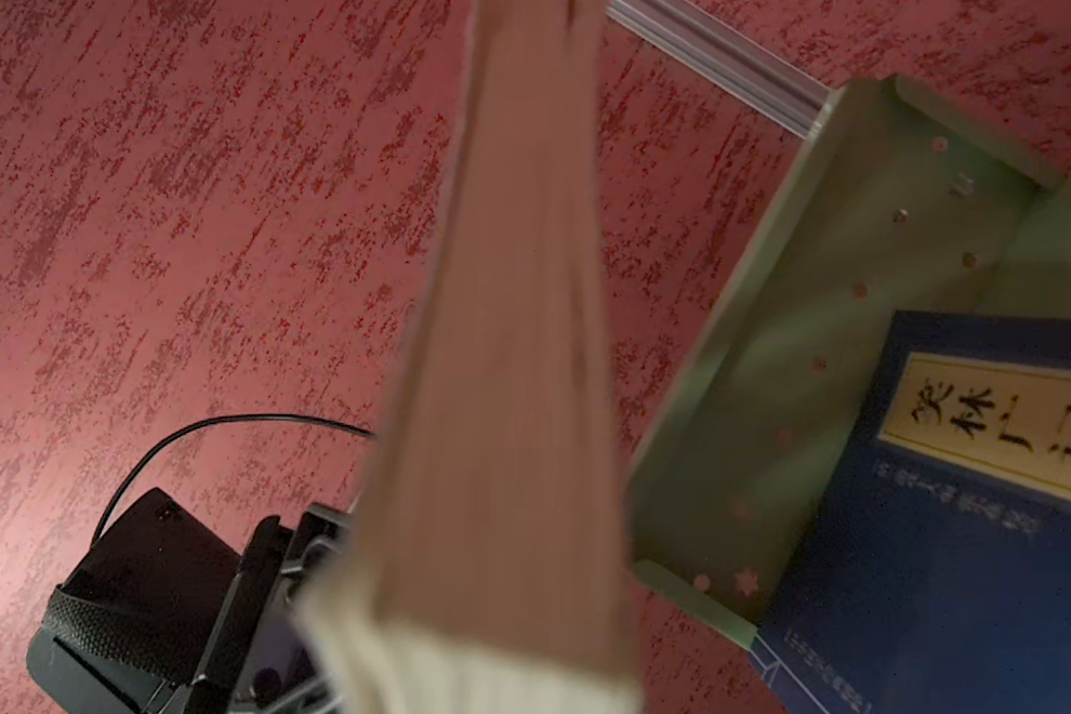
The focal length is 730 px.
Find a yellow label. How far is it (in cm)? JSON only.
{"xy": [1046, 427], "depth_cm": 18.5}
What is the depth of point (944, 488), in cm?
20.9
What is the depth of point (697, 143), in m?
0.67
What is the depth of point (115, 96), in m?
0.64
